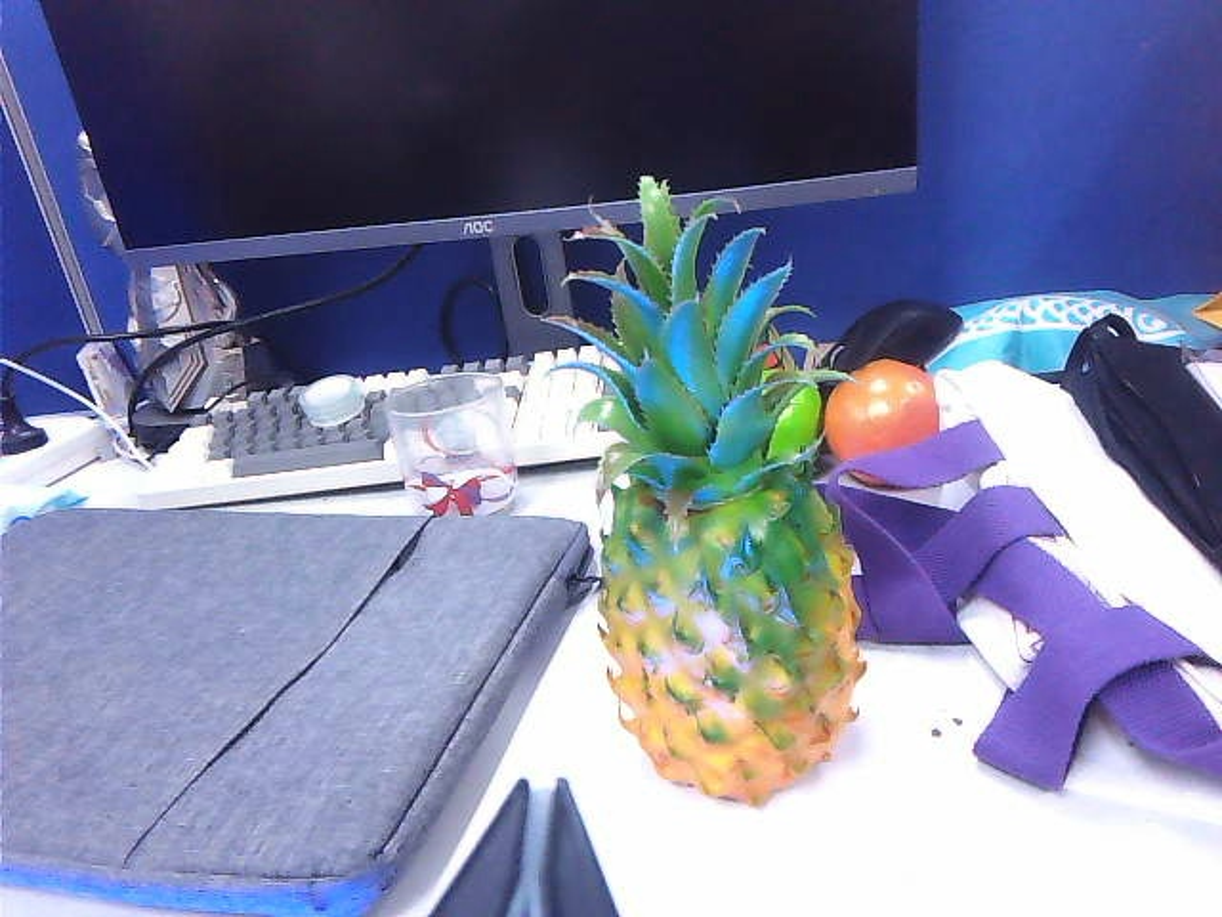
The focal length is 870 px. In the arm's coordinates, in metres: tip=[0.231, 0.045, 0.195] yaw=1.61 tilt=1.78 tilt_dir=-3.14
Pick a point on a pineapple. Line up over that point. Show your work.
Pineapple: at (732, 631)
Going straight down, the gripper lands: below the image
Error right in the image ≈ 0.030 m
Error up in the image ≈ 0.180 m
Image right, in the arm's axes = (cos(yaw), sin(yaw)) = (cos(1.61), sin(1.61)) = (-0.039, 0.999)
Image up, in the arm's axes = (-sin(yaw), cos(yaw)) = (-0.999, -0.039)
Move = error right × image right + error up × image up = 0.030 × (-0.039, 0.999) + 0.180 × (-0.999, -0.039) = (-0.181, 0.023) m
Goal = tip + move = (0.231, 0.045) + (-0.181, 0.023) = (0.050, 0.068) m
Distance to move = √((-0.181)² + 0.023²) = 0.182 m
Lined up already (within 0.02 m)? 0.182 ≥ 0.02, so no
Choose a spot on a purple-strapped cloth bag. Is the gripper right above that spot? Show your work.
Purple-strapped cloth bag: at (1043, 612)
Going straight down, the gripper lands: below the image
Error right in the image ≈ 0.152 m
Error up in the image ≈ 0.223 m
Image right, in the arm's axes = (cos(yaw), sin(yaw)) = (cos(1.61), sin(1.61)) = (-0.039, 0.999)
Image up, in the arm's axes = (-sin(yaw), cos(yaw)) = (-0.999, -0.039)
Move = error right × image right + error up × image up = 0.152 × (-0.039, 0.999) + 0.223 × (-0.999, -0.039) = (-0.229, 0.143) m
Goal = tip + move = (0.231, 0.045) + (-0.229, 0.143) = (0.002, 0.188) m
Distance to move = √((-0.229)² + 0.143²) = 0.270 m
Lined up (within 0.02 m)? 0.270 ≥ 0.02, so no
